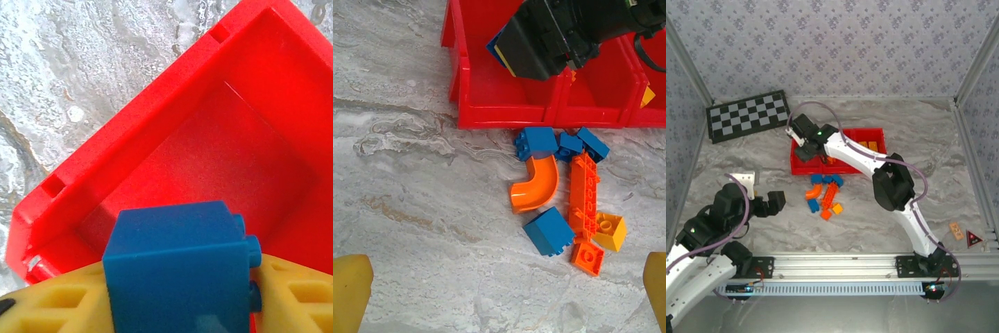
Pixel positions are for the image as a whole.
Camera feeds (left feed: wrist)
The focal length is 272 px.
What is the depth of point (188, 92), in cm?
12.4
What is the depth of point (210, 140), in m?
0.19
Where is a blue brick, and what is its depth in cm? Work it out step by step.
Location: (178, 267)
Opposite edges: (103, 266), (260, 266)
Size in pixels = 260 - 103 = 157 px
Physical size: about 4.5 cm
Distance from the camera = focal length * physical size / size in pixels = 272 * 4.5 / 157 = 7.8 cm
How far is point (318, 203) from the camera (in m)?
0.17
